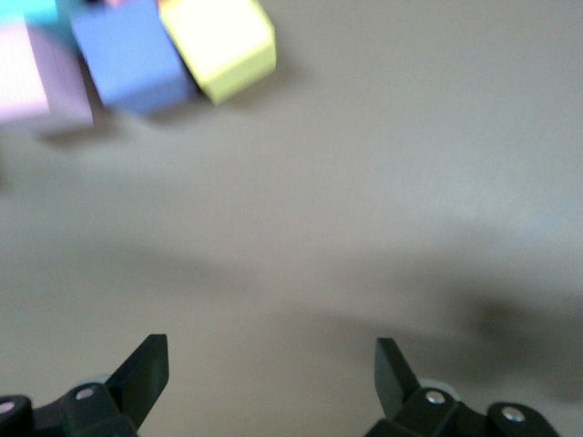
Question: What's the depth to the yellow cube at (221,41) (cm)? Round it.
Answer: about 25cm

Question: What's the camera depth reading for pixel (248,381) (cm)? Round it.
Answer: about 34cm

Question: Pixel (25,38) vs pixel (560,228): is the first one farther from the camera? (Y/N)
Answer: N

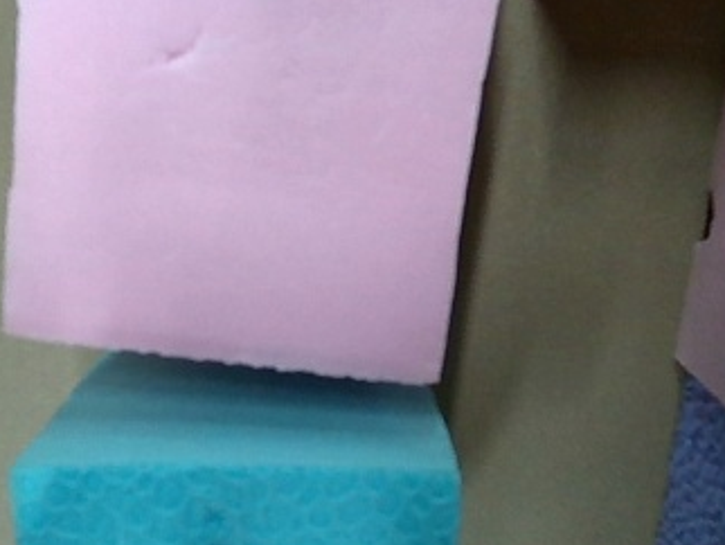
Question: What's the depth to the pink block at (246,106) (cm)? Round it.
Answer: about 11cm

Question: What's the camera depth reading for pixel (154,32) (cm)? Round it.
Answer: about 11cm

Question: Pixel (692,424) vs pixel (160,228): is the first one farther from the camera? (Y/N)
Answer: Y

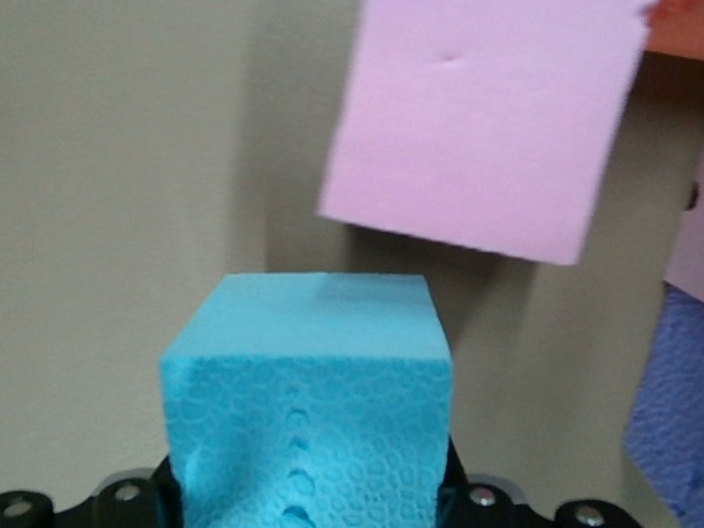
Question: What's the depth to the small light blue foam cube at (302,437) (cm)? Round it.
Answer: about 12cm

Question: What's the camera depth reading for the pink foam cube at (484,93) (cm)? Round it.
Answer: about 12cm

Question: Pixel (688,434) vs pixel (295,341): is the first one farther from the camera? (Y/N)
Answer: Y

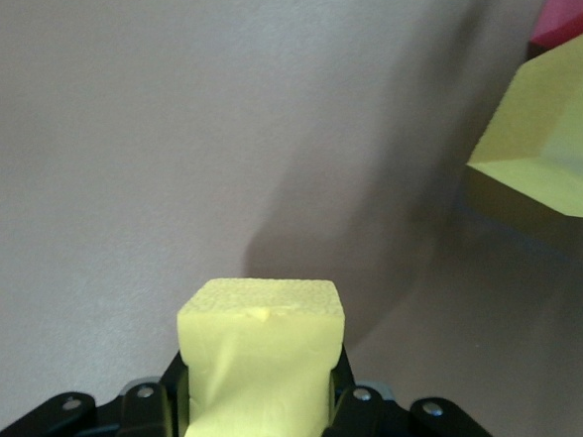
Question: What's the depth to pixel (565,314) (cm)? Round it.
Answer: about 21cm

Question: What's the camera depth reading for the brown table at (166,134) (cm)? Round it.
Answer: about 20cm

